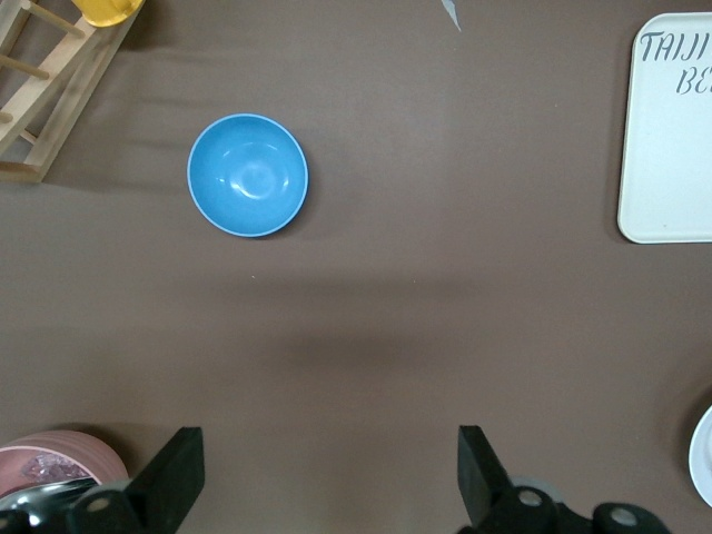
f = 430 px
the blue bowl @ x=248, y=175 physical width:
134 millimeters
